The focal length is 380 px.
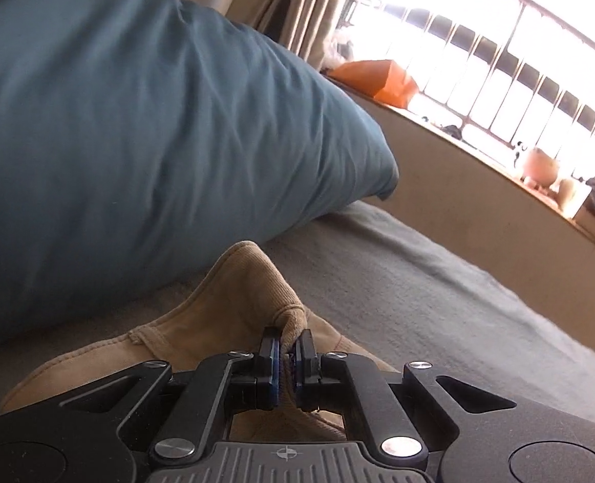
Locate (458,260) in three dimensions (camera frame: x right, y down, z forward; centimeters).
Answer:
(25.4, 2.9, 57.2)

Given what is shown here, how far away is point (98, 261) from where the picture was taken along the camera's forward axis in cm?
17.5

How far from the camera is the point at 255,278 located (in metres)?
0.158

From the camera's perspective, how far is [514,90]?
1574 mm

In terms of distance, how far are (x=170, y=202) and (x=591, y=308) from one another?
143.3 centimetres

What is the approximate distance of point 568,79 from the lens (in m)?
1.448

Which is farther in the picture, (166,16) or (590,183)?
(590,183)

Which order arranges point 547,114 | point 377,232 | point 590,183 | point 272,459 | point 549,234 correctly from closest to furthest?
point 272,459
point 377,232
point 549,234
point 590,183
point 547,114

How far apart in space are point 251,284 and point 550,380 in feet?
1.413

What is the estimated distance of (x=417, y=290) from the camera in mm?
434

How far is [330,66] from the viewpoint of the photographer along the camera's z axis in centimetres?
127.7

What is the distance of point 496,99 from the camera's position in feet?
5.312

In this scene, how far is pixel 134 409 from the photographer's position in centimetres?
7.2

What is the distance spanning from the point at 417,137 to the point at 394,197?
0.697 ft

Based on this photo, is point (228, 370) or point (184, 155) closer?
point (228, 370)

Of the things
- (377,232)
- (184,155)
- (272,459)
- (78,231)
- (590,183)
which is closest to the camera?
(272,459)

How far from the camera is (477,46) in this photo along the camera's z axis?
5.216ft

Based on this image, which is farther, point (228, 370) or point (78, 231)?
point (78, 231)

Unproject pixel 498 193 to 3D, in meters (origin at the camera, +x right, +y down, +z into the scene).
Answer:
(0.654, -0.159, 1.125)

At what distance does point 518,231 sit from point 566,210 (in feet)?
0.985

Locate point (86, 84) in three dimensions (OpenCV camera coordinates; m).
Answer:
(-0.110, -0.083, 0.167)

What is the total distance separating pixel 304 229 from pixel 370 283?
0.101 m

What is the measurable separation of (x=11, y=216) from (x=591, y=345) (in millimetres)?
1584
